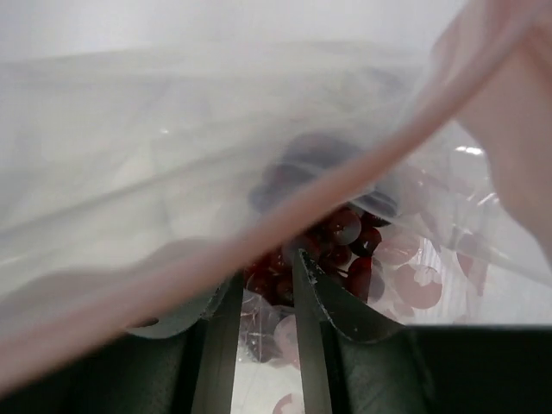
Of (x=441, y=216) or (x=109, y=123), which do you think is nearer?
(x=441, y=216)

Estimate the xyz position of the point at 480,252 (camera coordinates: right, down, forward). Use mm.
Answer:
(130, 27, 213)

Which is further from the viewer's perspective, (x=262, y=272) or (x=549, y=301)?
(x=549, y=301)

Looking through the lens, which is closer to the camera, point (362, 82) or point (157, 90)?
point (362, 82)

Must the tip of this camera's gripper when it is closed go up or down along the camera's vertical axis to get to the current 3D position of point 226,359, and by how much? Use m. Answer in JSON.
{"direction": "down", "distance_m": 0.023}

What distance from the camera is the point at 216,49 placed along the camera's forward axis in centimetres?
24.4

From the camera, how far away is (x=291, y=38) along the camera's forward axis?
23.3 cm

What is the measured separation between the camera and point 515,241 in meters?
0.214

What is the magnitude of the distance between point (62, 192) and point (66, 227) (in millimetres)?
27

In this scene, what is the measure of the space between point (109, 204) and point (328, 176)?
164 millimetres

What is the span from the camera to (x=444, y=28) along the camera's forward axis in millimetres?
215

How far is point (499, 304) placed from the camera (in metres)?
0.218

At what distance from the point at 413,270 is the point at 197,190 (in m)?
0.159

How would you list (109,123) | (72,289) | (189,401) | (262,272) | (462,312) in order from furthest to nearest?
(109,123)
(72,289)
(462,312)
(262,272)
(189,401)

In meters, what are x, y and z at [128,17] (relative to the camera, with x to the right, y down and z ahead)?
(-0.112, -0.147, 0.255)

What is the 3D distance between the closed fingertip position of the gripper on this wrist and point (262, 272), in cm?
3.0

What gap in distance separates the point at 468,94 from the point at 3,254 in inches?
13.16

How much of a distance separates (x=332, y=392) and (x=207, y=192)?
0.678 feet

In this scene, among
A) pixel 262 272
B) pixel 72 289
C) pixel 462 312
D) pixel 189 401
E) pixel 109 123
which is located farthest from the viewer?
pixel 109 123

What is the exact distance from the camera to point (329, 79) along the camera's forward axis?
0.760ft

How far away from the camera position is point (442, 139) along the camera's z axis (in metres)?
0.222

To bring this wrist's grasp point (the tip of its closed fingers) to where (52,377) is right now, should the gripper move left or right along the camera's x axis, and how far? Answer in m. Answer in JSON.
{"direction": "left", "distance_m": 0.017}

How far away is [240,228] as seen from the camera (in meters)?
0.245

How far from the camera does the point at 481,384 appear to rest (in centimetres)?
3.0

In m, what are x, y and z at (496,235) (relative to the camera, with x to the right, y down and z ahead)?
(0.141, 0.017, 0.214)

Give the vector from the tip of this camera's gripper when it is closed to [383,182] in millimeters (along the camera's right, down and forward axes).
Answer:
(72, -38, 66)

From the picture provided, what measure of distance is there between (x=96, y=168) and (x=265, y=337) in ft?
0.600
